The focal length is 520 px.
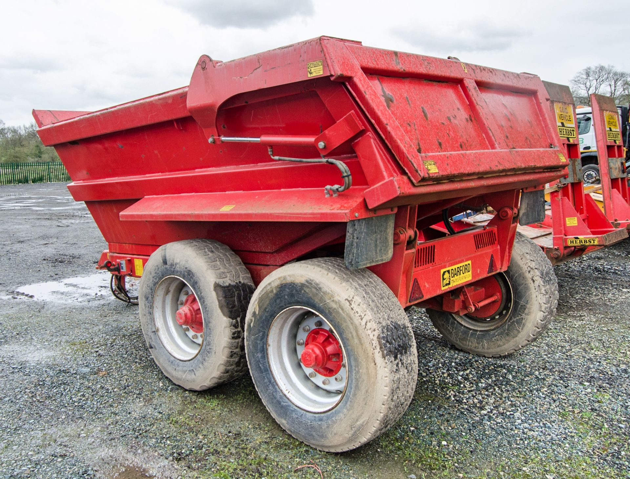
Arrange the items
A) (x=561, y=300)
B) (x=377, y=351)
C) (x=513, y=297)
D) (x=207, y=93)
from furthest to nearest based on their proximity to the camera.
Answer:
(x=561, y=300) → (x=513, y=297) → (x=207, y=93) → (x=377, y=351)

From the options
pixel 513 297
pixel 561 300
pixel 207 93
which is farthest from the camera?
pixel 561 300

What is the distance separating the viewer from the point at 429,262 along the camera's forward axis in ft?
9.93

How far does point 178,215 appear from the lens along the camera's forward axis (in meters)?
3.19

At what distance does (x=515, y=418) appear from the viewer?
117 inches

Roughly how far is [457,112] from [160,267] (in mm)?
2068

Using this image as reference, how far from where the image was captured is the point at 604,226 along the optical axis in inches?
223

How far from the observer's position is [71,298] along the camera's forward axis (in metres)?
5.70

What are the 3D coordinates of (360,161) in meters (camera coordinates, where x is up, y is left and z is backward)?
(0.36, -0.21, -2.42)

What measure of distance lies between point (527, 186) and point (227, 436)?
2366mm

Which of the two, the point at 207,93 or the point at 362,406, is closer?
the point at 362,406

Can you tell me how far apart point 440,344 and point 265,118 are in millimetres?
2290

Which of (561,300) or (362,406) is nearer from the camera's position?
(362,406)

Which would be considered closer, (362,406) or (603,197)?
(362,406)

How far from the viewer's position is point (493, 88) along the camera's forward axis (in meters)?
3.33

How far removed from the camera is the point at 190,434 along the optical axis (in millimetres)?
2852

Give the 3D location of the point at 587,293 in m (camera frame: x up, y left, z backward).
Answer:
(-0.58, -2.88, -5.52)

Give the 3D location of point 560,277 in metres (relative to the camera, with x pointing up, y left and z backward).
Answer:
(-0.45, -2.93, -6.24)

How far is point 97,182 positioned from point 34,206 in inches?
554

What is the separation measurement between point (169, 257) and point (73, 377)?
1167 millimetres

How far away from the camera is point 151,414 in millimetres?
3082

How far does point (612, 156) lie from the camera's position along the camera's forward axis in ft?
20.3

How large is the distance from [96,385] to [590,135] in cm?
1527
